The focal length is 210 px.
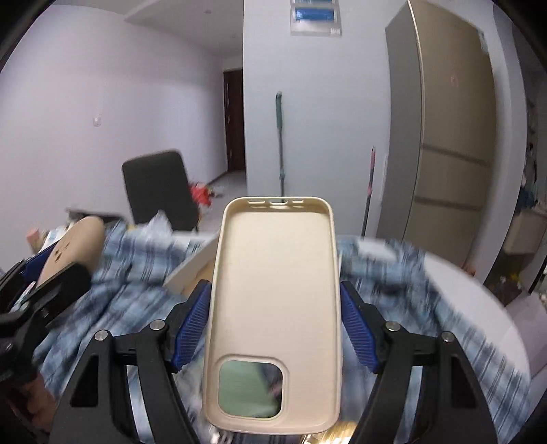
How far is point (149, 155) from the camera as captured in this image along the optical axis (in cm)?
89.0

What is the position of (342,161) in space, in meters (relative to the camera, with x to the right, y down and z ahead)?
(0.450, -0.429, 1.259)

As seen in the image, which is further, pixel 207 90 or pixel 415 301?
pixel 207 90

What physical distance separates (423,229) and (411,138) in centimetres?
45.7

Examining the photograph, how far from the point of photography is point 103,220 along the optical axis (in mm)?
470

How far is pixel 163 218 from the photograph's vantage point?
494mm

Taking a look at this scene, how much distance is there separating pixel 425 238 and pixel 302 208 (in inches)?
41.63

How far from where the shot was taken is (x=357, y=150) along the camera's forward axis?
1206mm

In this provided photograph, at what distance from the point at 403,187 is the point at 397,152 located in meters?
0.23

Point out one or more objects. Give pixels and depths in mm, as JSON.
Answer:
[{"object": "box", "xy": [191, 273], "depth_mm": 343}, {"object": "phone case", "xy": [275, 303], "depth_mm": 110}]

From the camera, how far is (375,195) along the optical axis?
1.32m

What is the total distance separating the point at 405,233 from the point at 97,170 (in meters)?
2.24

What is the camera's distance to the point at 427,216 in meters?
0.82

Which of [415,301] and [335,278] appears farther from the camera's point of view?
[415,301]

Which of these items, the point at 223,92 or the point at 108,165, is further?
the point at 223,92

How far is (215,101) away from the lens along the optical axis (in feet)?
10.60

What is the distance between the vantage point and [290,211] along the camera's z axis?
0.14 meters

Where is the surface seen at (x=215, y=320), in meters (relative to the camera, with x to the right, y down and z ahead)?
(-0.031, 0.050, 0.103)
